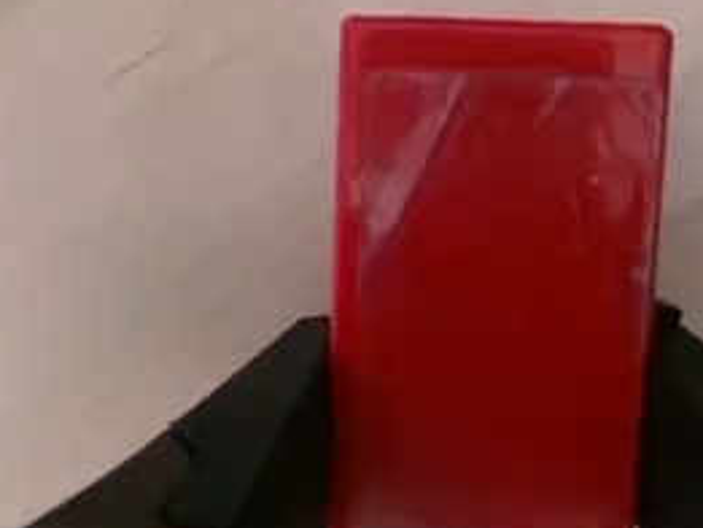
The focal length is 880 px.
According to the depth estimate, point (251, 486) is seven centimetres from the camera.
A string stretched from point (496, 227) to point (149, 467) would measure four centimetres.
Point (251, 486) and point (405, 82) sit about four centimetres from each other.
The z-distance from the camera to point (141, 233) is ten centimetres.
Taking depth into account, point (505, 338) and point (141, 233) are four centimetres apart.
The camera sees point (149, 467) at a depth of seven centimetres.
